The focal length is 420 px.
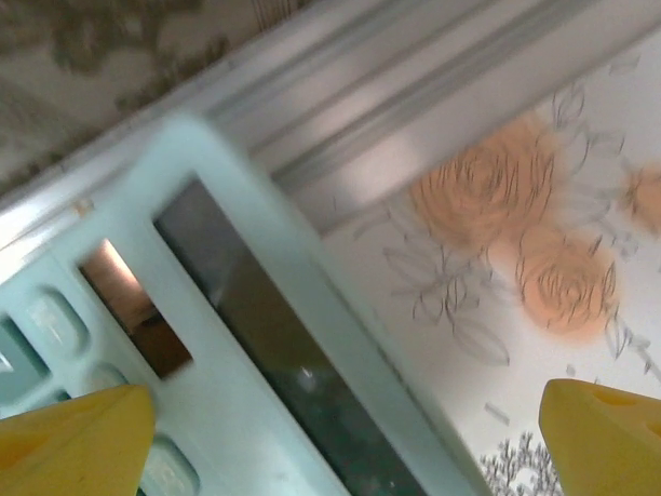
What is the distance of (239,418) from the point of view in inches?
3.72

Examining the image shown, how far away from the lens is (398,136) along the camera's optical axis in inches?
4.91

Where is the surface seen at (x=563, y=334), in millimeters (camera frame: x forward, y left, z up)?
(125, -70, -26)

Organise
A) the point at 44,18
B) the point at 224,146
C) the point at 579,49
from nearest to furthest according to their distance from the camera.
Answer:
the point at 224,146 < the point at 44,18 < the point at 579,49

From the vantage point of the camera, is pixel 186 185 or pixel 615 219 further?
pixel 615 219

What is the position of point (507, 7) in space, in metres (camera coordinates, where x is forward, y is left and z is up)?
(0.126, -0.054, 0.073)

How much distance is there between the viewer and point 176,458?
9.8 cm

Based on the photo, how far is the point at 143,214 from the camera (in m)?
0.09

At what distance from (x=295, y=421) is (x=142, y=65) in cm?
12.3

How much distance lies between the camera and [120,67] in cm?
13.5

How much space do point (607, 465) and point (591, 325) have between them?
6.4 centimetres

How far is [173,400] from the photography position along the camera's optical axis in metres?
0.10

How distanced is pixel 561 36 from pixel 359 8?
0.240ft

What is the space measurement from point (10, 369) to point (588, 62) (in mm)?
176

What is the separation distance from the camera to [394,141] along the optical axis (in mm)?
125

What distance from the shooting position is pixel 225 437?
96mm

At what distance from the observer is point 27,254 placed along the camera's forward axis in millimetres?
168

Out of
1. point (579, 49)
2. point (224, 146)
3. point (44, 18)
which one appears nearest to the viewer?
point (224, 146)

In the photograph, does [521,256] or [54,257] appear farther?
[521,256]

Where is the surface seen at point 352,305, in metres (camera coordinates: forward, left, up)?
(0.077, -0.004, -0.010)

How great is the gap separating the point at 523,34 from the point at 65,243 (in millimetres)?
137

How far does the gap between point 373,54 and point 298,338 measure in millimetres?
104

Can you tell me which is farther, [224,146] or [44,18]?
[44,18]
